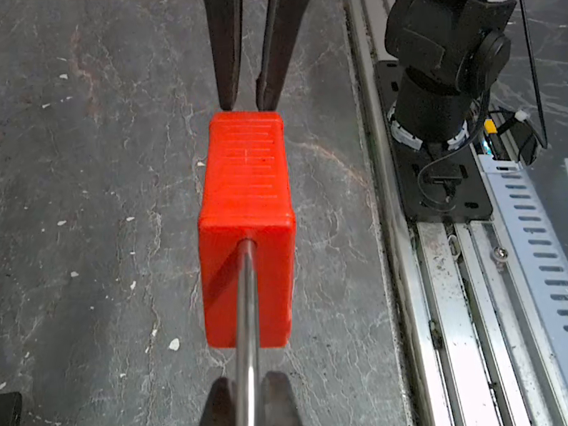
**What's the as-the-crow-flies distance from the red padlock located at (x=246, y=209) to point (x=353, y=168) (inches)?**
Roughly 13.8 inches in a straight line.

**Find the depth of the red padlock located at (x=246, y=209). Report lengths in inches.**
I'd say 4.0 inches.

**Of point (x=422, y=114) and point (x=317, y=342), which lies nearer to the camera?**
The closer one is point (x=317, y=342).

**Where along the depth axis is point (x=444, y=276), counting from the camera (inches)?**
Depth: 15.0 inches.

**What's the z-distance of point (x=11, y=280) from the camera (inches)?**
About 14.2 inches from the camera.

